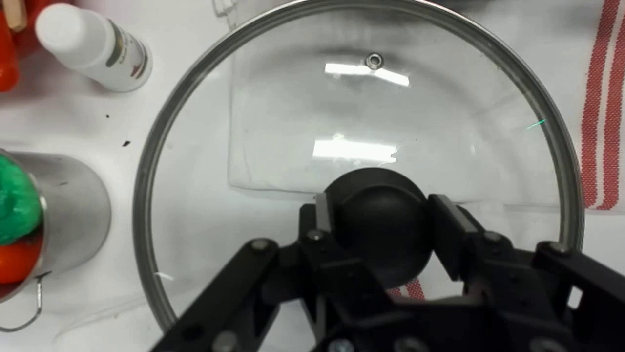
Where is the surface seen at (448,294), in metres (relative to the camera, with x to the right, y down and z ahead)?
(0.101, 0.088, 0.270)

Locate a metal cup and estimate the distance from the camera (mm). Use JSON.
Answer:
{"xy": [78, 210], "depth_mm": 243}

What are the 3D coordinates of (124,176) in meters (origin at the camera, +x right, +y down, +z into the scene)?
(-0.149, 0.000, 0.283)

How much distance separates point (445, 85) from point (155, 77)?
0.724 ft

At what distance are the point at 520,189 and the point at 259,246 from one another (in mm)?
220

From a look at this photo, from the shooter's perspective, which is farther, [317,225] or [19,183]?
[19,183]

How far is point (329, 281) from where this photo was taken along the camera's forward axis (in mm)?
97

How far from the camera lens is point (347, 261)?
0.345 feet

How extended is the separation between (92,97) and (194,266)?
157 mm

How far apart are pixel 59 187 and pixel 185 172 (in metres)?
0.08

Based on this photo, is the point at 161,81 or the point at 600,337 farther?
the point at 161,81

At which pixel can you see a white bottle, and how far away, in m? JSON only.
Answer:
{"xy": [98, 54], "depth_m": 0.225}

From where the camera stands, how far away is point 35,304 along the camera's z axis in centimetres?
28.7

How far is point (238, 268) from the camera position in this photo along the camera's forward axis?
10.8cm

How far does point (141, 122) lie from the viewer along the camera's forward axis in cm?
28.2

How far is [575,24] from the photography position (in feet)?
0.83

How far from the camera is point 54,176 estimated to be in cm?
23.3

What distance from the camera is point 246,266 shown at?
10.9cm

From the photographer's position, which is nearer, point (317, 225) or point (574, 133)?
point (317, 225)
